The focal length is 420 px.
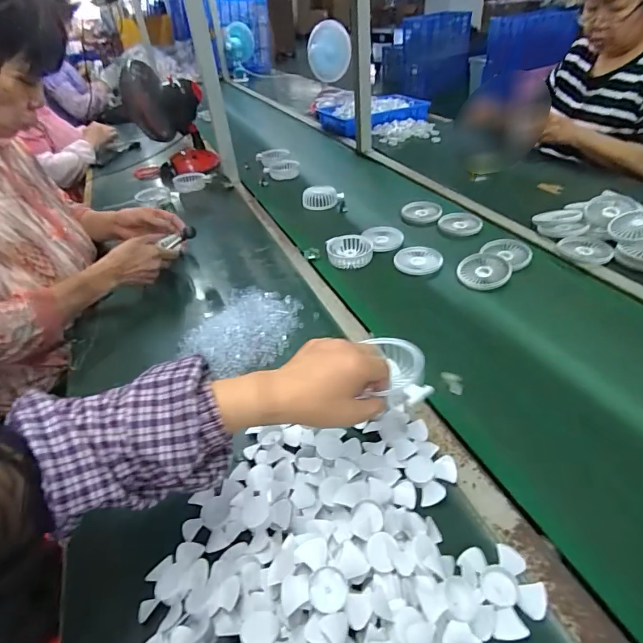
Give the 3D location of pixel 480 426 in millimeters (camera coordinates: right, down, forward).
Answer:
(239, 158, 635)

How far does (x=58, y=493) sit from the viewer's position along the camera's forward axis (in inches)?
11.79

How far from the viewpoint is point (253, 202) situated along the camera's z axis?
113.3cm

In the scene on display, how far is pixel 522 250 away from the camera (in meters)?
0.804

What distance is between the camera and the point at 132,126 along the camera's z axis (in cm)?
217.3

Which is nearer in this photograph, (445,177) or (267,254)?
(267,254)

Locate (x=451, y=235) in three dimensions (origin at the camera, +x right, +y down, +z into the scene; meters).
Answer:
(0.279, -0.186, 0.910)

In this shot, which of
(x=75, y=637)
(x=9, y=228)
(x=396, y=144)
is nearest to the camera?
(x=75, y=637)

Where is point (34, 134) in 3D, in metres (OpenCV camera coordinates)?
(-0.992, -0.647, 1.457)

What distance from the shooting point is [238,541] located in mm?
423

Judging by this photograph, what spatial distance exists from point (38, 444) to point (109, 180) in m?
1.386

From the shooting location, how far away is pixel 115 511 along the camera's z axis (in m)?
0.716

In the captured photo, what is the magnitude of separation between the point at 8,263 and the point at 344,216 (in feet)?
2.279

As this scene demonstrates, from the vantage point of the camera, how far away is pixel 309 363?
37.3 centimetres

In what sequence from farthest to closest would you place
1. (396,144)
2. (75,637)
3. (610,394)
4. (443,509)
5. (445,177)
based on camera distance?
(396,144) > (445,177) > (610,394) > (443,509) > (75,637)

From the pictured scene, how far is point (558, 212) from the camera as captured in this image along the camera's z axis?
891mm

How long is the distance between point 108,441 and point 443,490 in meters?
0.323

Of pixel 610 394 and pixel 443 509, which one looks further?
pixel 610 394

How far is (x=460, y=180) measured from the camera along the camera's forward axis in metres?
1.212

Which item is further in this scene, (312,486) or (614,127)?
(614,127)

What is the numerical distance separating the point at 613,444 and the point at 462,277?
1.154 ft

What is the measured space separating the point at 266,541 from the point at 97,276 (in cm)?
54.4

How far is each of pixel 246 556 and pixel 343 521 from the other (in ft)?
0.320
